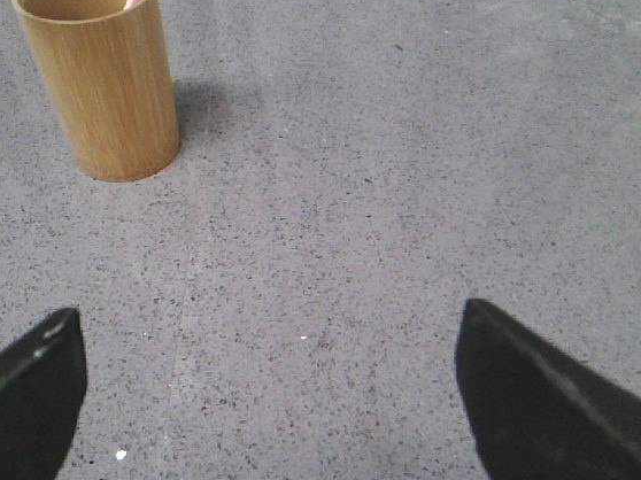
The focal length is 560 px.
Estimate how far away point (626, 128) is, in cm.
44.0
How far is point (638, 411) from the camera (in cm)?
7.5
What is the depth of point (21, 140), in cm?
43.6
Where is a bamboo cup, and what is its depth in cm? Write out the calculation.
Position in the image: (101, 60)
Endpoints: (47, 90), (165, 45)
Size in pixels = √((165 - 47)² + (90 - 45)²) = 126 px
True size ≈ 7.9 cm
Distance = focal length · true size / size in pixels = 560 · 7.9 / 126 = 35.1 cm
